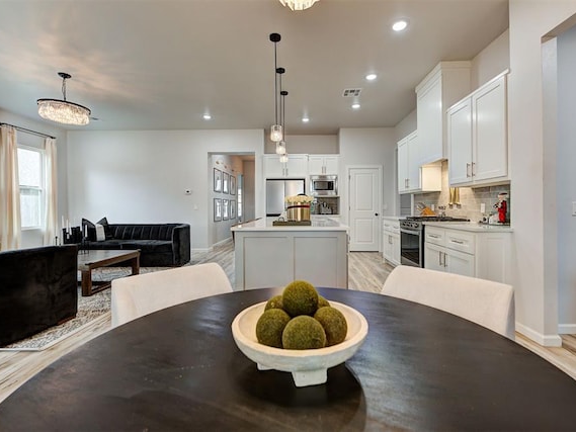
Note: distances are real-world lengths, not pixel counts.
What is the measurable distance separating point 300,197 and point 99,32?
2814 mm

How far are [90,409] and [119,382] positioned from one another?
76 millimetres

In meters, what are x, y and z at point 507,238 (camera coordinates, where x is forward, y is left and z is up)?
(2.47, -1.94, -0.20)

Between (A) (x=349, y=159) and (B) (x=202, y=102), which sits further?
(A) (x=349, y=159)

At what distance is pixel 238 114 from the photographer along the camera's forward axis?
5.88 m

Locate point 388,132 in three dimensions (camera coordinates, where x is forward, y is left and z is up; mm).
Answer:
(6718, -2382, 1988)

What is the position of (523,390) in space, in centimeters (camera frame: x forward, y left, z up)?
(52, -44, -32)

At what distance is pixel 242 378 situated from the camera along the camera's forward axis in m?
0.58

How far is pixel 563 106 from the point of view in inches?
93.4

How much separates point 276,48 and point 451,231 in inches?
113

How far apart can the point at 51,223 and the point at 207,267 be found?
6900 millimetres

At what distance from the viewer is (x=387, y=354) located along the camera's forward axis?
2.19ft

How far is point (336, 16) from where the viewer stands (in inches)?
111

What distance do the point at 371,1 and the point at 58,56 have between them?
3.78m

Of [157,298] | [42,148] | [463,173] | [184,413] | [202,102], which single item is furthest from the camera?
[42,148]

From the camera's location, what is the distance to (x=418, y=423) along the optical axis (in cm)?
44

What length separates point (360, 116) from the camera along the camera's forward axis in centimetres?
594

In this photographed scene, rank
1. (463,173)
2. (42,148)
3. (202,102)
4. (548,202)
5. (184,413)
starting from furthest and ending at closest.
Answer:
(42,148) → (202,102) → (463,173) → (548,202) → (184,413)

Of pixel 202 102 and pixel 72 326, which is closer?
pixel 72 326

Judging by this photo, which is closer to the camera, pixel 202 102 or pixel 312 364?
pixel 312 364

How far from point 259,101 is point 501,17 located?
11.6 ft

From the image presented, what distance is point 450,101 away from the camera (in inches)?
147

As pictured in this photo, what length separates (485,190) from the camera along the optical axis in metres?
3.29
